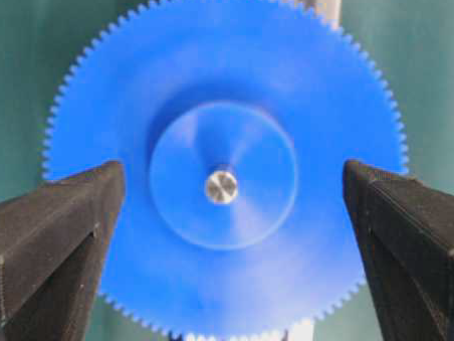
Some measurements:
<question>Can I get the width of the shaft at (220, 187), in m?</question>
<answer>0.011m</answer>
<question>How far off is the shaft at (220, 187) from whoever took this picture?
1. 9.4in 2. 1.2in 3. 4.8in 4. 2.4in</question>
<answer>1. 9.4in</answer>
